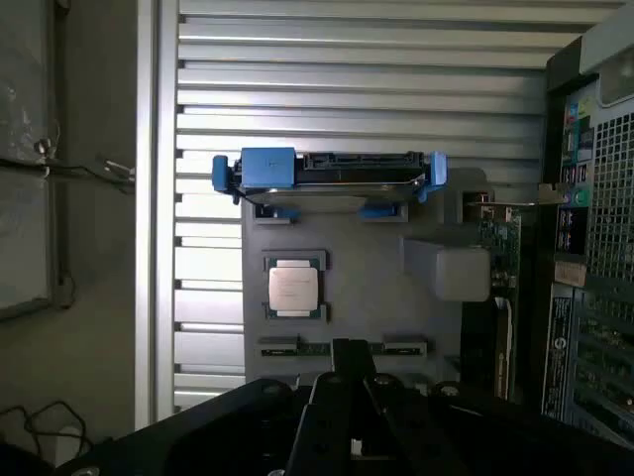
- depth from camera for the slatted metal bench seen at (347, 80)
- 13.8 inches
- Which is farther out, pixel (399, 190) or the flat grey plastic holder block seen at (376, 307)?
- the flat grey plastic holder block seen at (376, 307)
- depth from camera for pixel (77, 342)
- 47.4 inches
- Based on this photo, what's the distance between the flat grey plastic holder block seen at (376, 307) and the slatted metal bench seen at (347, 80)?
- 8.1 inches
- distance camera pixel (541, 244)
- 13.2 inches
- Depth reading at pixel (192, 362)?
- 14.4 inches
